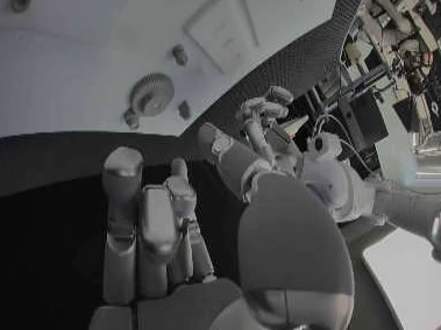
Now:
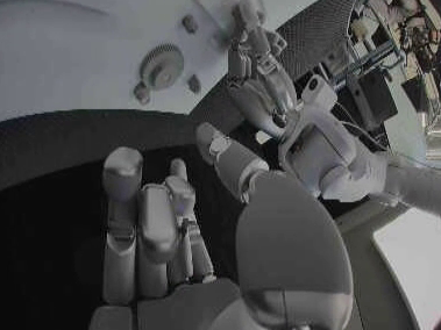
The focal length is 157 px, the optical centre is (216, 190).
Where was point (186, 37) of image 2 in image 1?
[176, 67]
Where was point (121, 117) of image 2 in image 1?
[112, 139]
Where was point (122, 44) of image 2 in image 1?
[112, 73]
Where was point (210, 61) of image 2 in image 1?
[200, 89]
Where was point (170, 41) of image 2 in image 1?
[160, 70]
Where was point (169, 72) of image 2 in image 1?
[158, 101]
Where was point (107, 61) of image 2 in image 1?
[98, 88]
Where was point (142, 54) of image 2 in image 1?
[132, 82]
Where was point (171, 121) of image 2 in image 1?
[162, 143]
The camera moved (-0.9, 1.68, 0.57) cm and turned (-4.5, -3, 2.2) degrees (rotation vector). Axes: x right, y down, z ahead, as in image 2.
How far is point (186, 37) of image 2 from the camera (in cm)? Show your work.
In image 1: (176, 67)
Lens distortion: too large to triangulate
Estimated depth ≈ 16.2 cm
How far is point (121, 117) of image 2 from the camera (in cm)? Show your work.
In image 1: (112, 139)
Lens distortion: too large to triangulate
Estimated depth ≈ 22.1 cm
